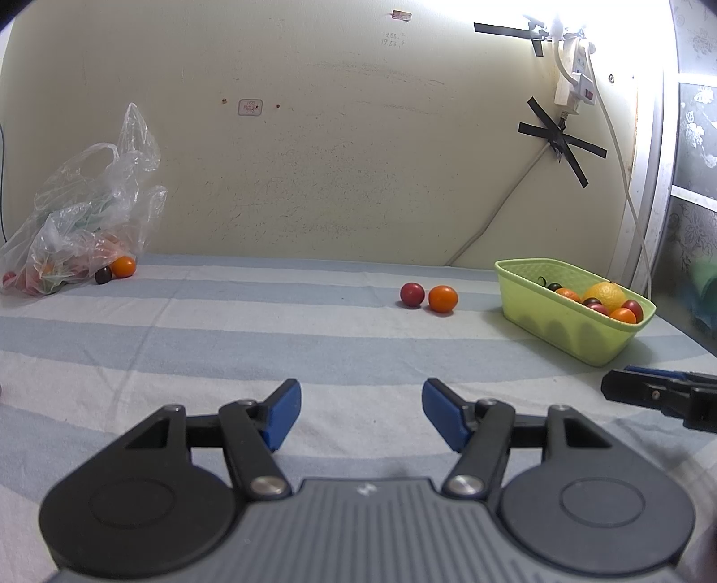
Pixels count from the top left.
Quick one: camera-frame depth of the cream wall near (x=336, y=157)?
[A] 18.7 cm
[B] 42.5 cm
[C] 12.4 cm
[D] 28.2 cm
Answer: B
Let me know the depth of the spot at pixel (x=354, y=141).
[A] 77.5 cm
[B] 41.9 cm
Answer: B
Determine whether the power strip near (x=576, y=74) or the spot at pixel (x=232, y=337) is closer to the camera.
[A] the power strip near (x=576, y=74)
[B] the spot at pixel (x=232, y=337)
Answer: B
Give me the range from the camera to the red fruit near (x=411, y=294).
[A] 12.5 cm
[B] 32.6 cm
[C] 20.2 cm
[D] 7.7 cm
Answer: B
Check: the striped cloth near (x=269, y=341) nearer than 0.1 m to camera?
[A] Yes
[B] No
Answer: B
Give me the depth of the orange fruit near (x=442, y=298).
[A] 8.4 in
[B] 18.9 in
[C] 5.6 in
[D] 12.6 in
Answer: D
